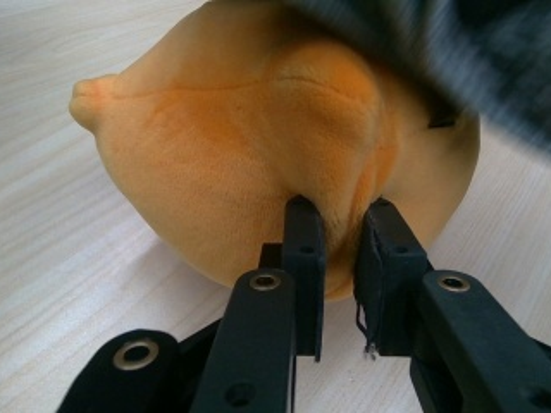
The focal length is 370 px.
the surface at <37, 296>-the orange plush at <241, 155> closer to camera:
orange plush at <241, 155>
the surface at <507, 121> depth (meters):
0.076
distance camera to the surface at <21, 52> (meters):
0.253
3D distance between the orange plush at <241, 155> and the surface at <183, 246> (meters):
0.039
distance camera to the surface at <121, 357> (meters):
0.059
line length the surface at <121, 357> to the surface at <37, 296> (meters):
0.131
